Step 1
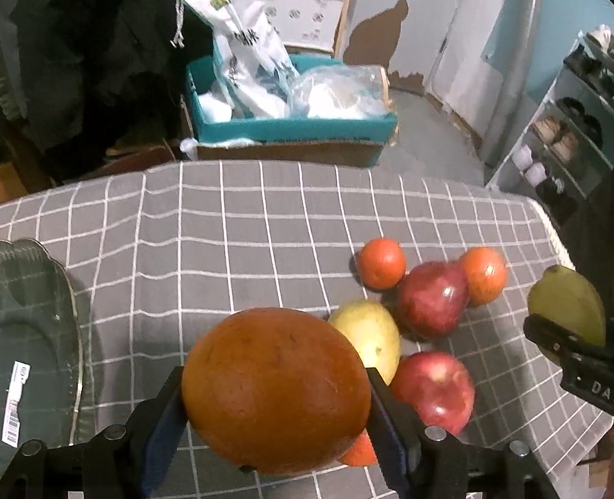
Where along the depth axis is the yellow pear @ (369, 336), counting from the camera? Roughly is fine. Around 183 mm.
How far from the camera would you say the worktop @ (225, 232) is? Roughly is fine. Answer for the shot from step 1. Roughly 267 mm from the viewpoint.
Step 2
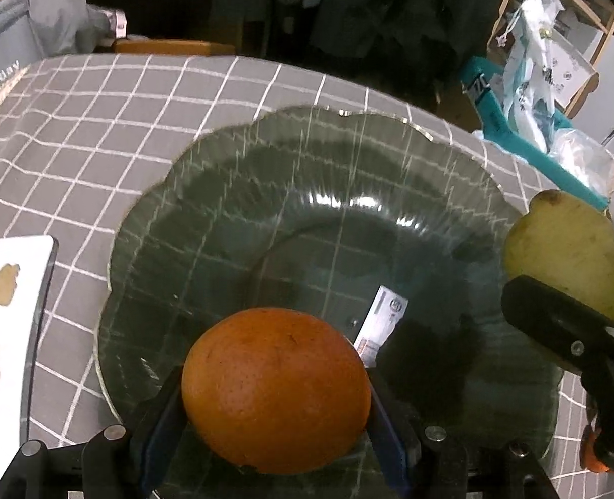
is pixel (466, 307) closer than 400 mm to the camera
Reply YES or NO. YES
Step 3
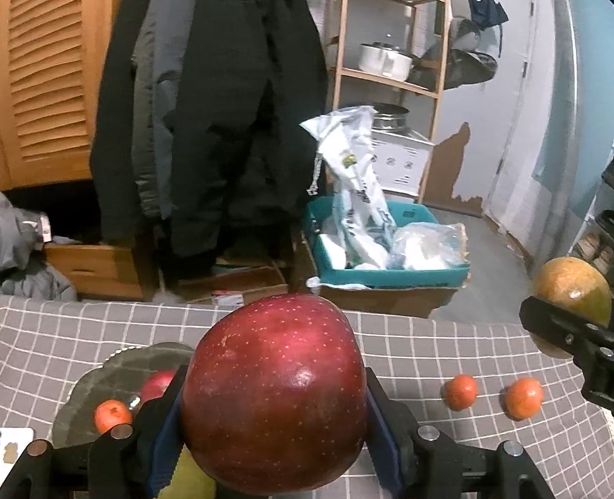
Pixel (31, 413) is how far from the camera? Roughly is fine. It's roughly 228 mm from the lens.
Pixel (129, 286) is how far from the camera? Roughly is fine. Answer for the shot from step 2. About 124 mm.
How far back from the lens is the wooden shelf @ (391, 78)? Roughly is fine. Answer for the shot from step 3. About 728 mm.
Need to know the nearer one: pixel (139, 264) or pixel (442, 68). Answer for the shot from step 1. Pixel (139, 264) is closer.
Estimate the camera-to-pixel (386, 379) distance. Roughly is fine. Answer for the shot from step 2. It's about 155 mm away.
